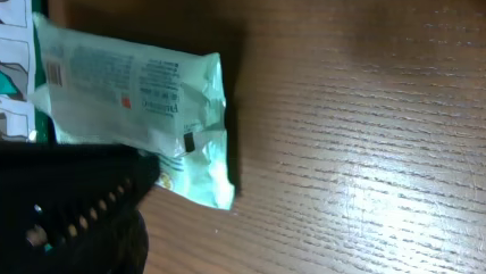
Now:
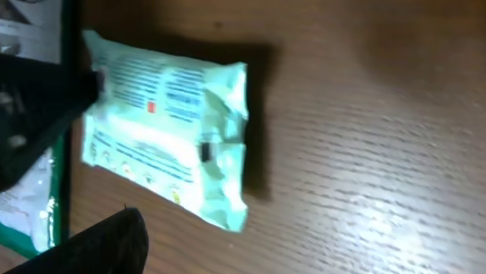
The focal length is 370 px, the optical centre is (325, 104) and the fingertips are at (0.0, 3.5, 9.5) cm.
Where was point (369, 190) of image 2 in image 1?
[348, 167]
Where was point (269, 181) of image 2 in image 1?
[247, 165]
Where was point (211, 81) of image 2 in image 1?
[187, 74]
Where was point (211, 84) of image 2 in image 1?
[187, 78]
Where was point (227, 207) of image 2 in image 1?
[215, 188]
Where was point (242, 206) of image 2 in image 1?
[229, 186]
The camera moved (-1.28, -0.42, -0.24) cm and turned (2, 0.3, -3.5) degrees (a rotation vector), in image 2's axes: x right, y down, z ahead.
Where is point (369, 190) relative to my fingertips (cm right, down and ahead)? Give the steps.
Match in image 1: (348, 167)
Lens distortion: small
Corrected for the turn = (348, 167) rotated by (-2, -0.3, 3.5) degrees = (342, 182)
Disparity in x = 342 - 369 = -27 px
Pixels from centre = 342 - 325 = 17 px
Depth = (focal length * move right - pixels from centre * move ahead) / disparity = (370 * (-1.28) - 17 * (-0.24)) / (-27) = (-473.6 - (-4.08)) / (-27) = -469.52 / (-27) = 17.4 cm
Right of the camera = (x - centre x) * depth / focal length = (369 - 325) * 17.4 / 370 = 2.1 cm
Down from the camera = (y - centre y) * depth / focal length = (190 - 104) * 17.4 / 370 = 4.0 cm
Offset = (right, down, depth) - fingertips = (2.1, 4.0, 17.4) - (0.0, 3.5, 9.5) = (2.1, 0.5, 7.9) cm
Is that point where the fingertips would close? no
